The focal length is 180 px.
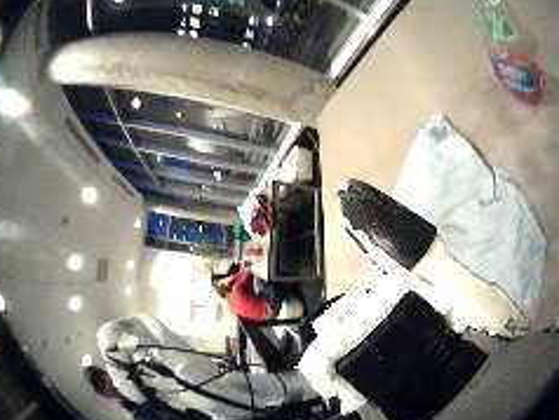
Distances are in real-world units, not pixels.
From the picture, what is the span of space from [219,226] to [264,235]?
5775 millimetres

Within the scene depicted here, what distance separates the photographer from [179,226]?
21.616 feet

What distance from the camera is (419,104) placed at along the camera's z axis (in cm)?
31.5

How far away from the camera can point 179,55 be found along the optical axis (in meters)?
1.05

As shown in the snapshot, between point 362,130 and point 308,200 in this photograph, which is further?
point 308,200

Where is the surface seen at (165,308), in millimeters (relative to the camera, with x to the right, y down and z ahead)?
(-3898, 3450, 5170)

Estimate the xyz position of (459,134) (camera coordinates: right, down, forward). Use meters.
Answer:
(0.342, -0.131, 0.214)

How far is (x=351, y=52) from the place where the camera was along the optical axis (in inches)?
48.80

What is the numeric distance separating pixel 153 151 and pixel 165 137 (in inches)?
19.53

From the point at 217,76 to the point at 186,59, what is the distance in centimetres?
32.4

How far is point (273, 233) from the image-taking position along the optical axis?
1.58 meters

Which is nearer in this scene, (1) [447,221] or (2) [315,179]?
(1) [447,221]

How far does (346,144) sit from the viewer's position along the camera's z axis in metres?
0.63

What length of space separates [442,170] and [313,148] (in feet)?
7.55

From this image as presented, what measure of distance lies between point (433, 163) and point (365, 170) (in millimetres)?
262

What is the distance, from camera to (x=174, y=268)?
591.0 cm

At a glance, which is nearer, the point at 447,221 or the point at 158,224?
the point at 447,221

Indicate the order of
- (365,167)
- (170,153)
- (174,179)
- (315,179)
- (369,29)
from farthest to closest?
1. (174,179)
2. (170,153)
3. (315,179)
4. (369,29)
5. (365,167)

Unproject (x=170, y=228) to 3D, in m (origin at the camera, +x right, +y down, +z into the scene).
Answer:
(-4.236, 0.832, 6.444)

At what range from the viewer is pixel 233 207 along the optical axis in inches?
262.86

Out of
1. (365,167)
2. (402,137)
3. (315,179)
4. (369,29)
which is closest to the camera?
(402,137)

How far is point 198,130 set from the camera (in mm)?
3076

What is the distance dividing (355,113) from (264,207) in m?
1.33
